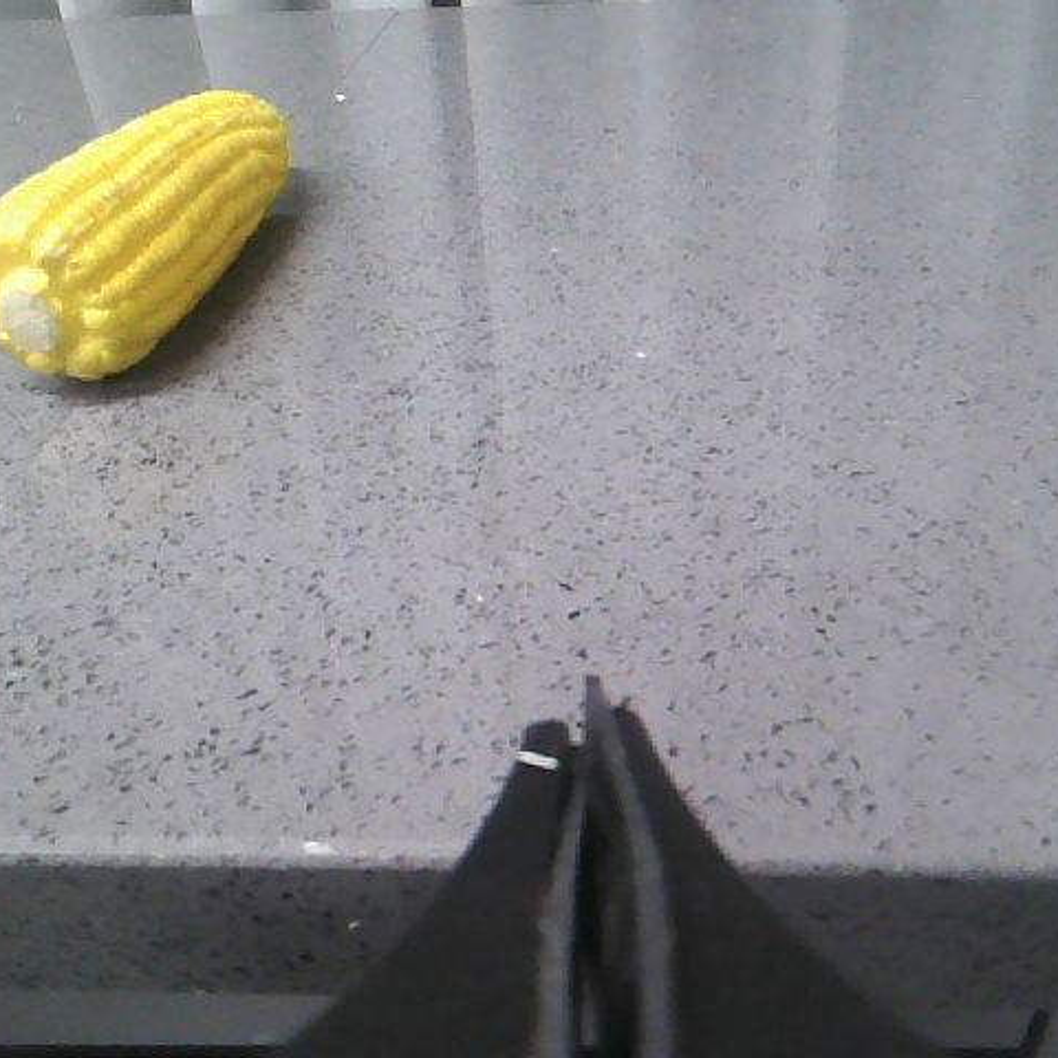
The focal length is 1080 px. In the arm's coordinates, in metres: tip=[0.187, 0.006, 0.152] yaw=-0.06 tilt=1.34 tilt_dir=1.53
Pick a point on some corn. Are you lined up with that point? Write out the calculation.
Corn: at (106, 243)
Where the gripper would land, going straight down: (621, 1050)
Error right in the picture ≈ -0.120 m
Error up in the picture ≈ 0.186 m
Picture right, in the arm's axes = (cos(yaw), sin(yaw)) = (cos(-0.06), sin(-0.06)) = (0.998, -0.060)
Picture up, in the arm's axes = (-sin(yaw), cos(yaw)) = (0.060, 0.998)
Move = error right × picture right + error up × picture up = -0.120 × (0.998, -0.060) + 0.186 × (0.060, 0.998) = (-0.109, 0.193) m
New position = tip + move = (0.187, 0.006) + (-0.109, 0.193) = (0.078, 0.199) m
Distance to move = √((-0.109)² + 0.193²) = 0.222 m
Lined up (within 0.02 m)? 0.222 ≥ 0.02, so no
